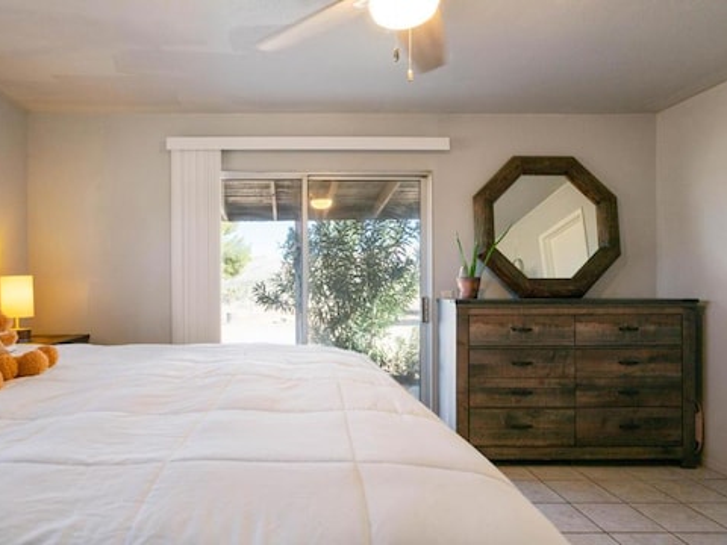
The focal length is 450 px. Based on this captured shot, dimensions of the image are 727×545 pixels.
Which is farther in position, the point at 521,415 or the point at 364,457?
the point at 521,415

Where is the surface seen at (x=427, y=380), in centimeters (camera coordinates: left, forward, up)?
(-47, 342, -81)

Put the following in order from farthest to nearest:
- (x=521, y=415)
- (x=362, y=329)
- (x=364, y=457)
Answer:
(x=362, y=329)
(x=521, y=415)
(x=364, y=457)

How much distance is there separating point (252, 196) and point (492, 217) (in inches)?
70.8

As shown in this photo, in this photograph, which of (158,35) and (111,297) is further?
(111,297)

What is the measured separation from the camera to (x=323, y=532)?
1.98 ft

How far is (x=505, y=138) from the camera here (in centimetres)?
344

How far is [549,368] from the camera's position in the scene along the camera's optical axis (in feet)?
9.68

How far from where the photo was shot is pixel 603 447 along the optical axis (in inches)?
117

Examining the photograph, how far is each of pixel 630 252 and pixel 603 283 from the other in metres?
0.31

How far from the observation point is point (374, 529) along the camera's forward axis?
618 millimetres

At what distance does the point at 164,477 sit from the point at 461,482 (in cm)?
48

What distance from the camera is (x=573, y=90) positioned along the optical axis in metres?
3.03

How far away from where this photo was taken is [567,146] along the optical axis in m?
3.48

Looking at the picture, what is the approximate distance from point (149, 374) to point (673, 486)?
116 inches

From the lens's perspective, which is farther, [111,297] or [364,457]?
[111,297]

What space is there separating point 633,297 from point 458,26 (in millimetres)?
2414

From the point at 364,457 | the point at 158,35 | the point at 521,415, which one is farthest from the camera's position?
the point at 521,415

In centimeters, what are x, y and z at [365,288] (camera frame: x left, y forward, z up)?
(-1, 347, -12)

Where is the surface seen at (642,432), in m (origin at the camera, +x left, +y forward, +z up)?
(-1.75, 2.99, -1.01)

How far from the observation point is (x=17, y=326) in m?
2.71

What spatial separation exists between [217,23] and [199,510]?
2.17 meters

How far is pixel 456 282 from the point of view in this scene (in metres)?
3.39
